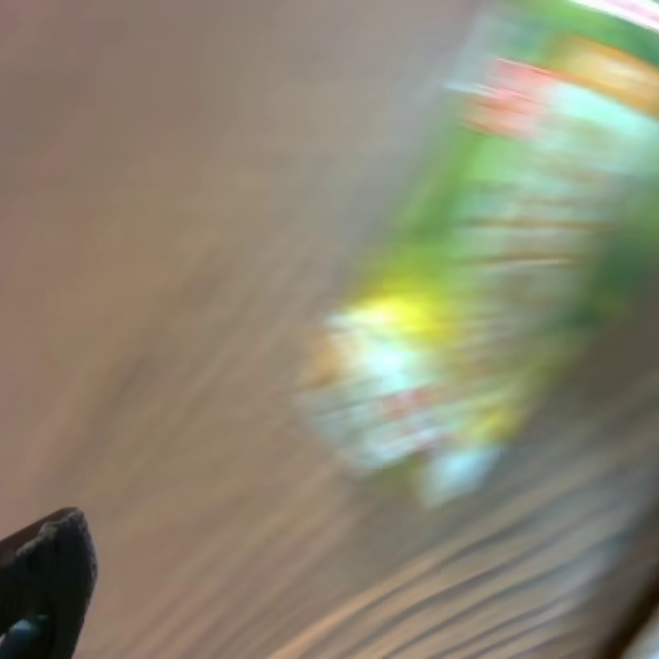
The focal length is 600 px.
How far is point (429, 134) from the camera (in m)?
0.19
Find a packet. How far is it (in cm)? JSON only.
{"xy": [612, 110], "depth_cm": 16.9}
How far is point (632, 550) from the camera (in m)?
0.19
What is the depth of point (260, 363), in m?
0.22
